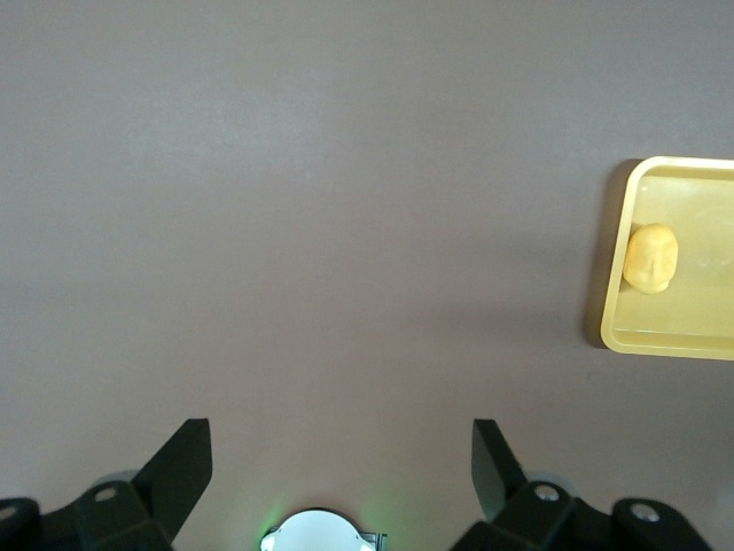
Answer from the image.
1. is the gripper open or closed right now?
it's open
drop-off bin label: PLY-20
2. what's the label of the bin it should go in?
it should go in the bin labelled PLY-20.
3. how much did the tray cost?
can't tell from the photo
4. Please compute the straight-line distance between the point at (259, 28) and the tray at (677, 338). Answer in mm.
~697 millimetres
5. Estimate, in the real 3D scene, the distance from the point at (643, 346) to the potato at (650, 258). Answer in mm.
~127 millimetres
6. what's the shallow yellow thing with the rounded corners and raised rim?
a plastic tray
7. Checking: how far is the potato at (650, 258) from my camera right now in mm?
~548 millimetres
8. Is the point at (259, 28) more than 800 millimetres from where the picture was taken? True or false?
False
